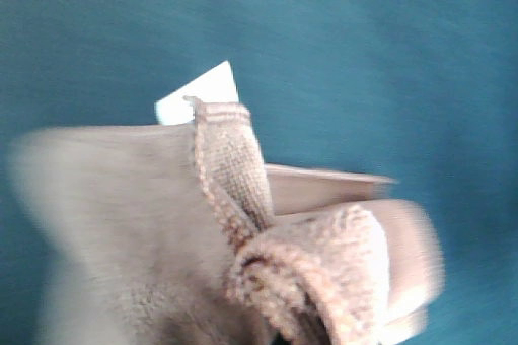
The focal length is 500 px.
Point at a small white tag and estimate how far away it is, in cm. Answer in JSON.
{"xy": [215, 86], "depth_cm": 26.4}
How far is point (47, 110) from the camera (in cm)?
22.5
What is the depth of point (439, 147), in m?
0.332
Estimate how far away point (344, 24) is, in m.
0.311
